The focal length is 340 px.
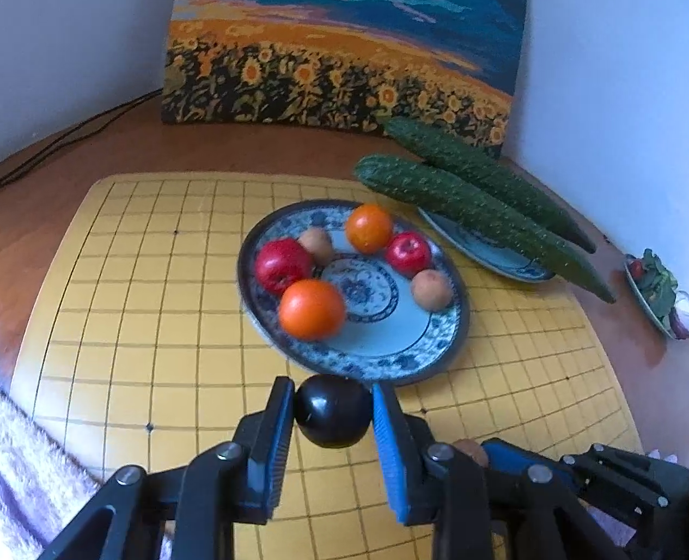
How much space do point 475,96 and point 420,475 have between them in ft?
1.645

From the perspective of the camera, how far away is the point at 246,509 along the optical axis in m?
0.061

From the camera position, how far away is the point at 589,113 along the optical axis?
0.396 metres

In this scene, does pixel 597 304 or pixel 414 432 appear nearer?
pixel 414 432

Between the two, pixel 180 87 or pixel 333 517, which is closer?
pixel 333 517

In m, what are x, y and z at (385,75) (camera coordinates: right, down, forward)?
(0.055, -0.262, 0.368)

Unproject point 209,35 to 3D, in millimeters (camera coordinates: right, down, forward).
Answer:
(-147, -281, 280)

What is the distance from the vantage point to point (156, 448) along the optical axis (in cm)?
12.1

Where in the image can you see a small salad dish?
(657, 290)

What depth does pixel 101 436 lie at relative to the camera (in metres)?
0.114

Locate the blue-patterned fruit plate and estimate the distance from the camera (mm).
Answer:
(398, 350), 188 mm

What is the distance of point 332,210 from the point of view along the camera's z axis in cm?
24.7

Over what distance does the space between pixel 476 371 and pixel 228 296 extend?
0.530 feet

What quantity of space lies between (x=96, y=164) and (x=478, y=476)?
36.8 cm

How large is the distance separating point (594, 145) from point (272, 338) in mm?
591

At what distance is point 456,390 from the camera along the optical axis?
0.185m

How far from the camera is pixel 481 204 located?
241 millimetres

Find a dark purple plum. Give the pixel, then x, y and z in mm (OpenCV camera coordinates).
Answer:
[333,418], at (-3, 46, 105)

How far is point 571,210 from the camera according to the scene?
0.482 metres

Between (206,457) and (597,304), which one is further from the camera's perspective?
(597,304)
